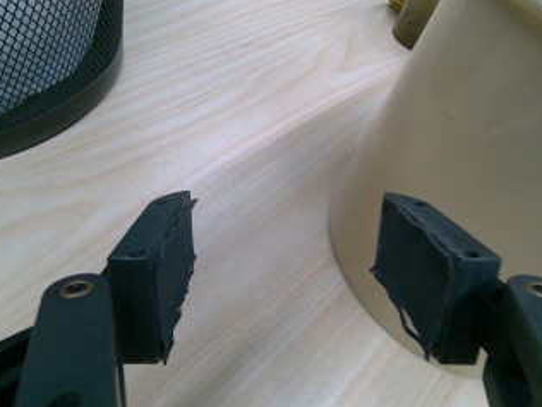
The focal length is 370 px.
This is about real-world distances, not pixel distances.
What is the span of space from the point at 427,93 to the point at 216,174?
11.3 centimetres

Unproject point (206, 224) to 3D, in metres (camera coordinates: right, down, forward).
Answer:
(-0.031, 0.010, 0.180)

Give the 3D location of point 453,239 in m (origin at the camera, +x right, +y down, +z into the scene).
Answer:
(0.038, 0.007, 0.078)

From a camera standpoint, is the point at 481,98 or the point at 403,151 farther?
the point at 403,151

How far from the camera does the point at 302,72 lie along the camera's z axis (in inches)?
10.54

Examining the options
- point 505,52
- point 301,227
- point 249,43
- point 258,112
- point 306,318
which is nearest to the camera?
point 505,52

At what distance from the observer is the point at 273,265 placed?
0.18 metres

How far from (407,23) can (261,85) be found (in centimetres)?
16.3

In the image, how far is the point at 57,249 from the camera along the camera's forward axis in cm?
15.4

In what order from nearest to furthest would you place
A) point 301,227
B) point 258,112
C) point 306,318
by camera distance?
point 306,318 < point 301,227 < point 258,112

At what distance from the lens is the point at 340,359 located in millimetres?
159

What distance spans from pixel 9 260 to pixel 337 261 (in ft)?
0.48

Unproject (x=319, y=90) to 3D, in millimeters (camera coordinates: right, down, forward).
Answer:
(34, -79, 262)

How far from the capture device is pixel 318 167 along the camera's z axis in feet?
0.72

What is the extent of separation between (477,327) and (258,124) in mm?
175

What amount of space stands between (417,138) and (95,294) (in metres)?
0.11

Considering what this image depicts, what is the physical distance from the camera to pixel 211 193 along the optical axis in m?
0.19

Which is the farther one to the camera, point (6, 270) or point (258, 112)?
point (258, 112)

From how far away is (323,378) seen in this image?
15.3cm

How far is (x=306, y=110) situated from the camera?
24.5 cm

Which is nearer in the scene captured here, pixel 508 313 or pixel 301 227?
pixel 508 313

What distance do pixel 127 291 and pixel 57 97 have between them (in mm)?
152

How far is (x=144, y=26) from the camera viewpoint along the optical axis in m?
0.25
